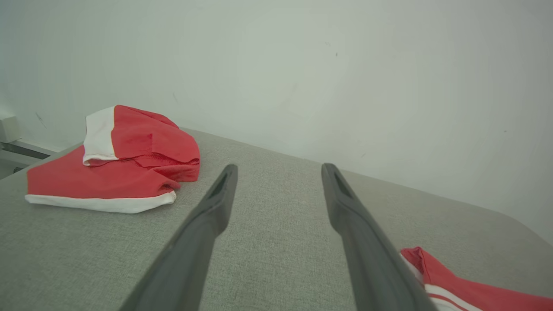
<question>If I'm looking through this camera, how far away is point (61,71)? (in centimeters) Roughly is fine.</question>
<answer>57 cm or so.</answer>
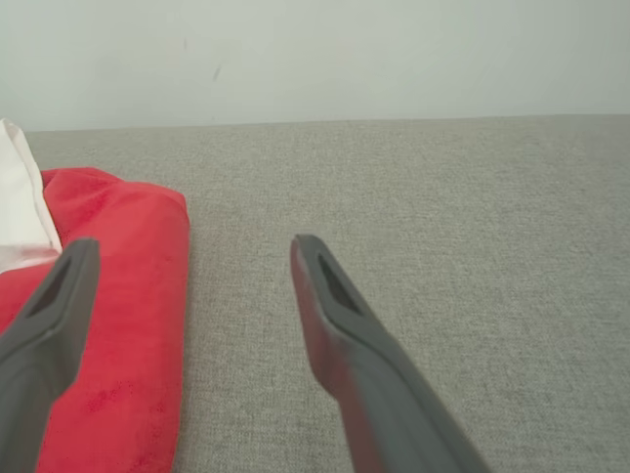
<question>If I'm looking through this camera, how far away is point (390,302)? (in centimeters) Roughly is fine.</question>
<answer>23 cm or so.</answer>
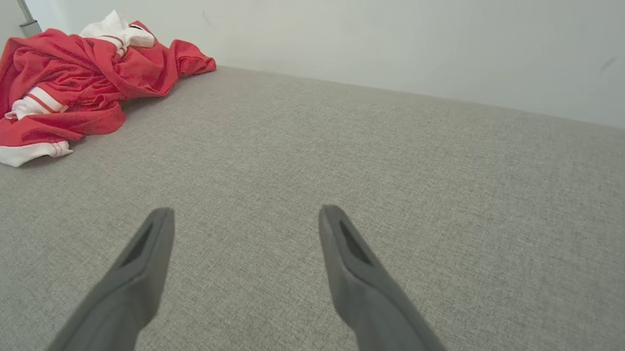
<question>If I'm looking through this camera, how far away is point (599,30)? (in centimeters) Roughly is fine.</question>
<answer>41 cm or so.</answer>
